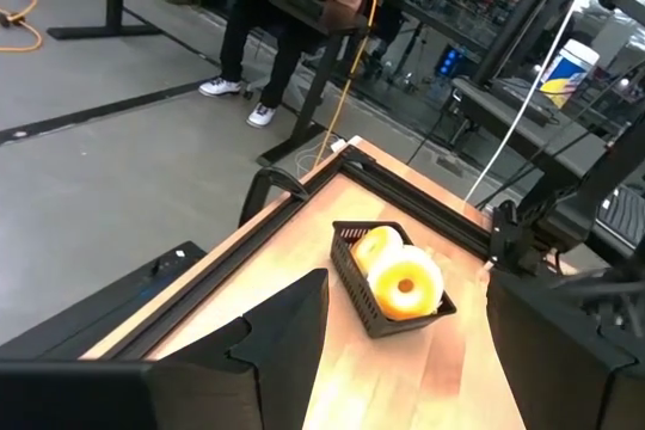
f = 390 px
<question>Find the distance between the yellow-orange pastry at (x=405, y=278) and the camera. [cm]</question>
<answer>Close to 44.1 cm.</answer>
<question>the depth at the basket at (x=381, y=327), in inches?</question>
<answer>Estimated at 17.0 in.</answer>
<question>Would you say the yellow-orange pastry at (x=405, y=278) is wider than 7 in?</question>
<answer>no</answer>
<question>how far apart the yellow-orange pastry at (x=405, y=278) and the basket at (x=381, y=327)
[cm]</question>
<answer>Best guess: 6.1 cm.</answer>
